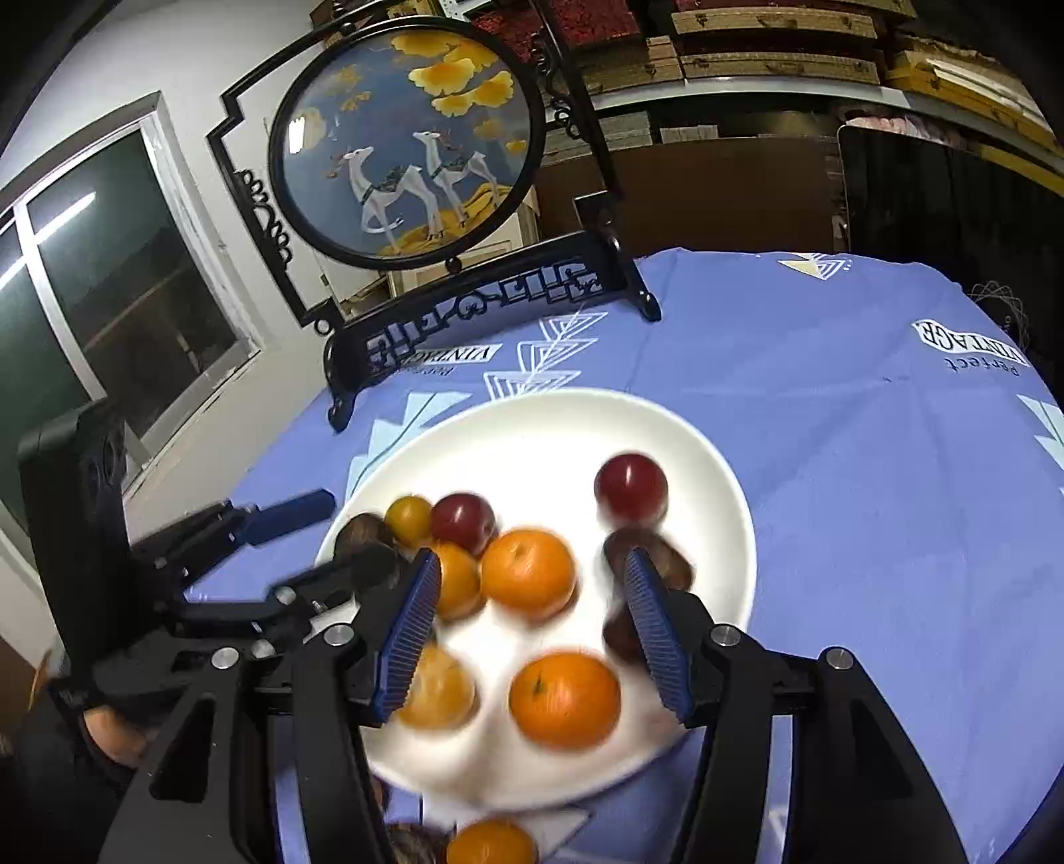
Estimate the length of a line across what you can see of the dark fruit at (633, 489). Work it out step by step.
Physical size ≈ 3.8 cm
Opposite edges: (594, 489), (667, 489)
Size in pixels = 667 - 594 = 73 px
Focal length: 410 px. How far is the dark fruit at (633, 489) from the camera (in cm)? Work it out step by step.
Distance = focal length · physical size / size in pixels = 410 · 3.8 / 73 = 21.3 cm
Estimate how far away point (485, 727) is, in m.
0.16
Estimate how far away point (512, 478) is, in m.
0.28
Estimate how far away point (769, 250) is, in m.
0.85
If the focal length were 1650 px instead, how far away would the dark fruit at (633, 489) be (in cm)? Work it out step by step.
Distance = focal length · physical size / size in pixels = 1650 · 3.8 / 73 = 85.9 cm
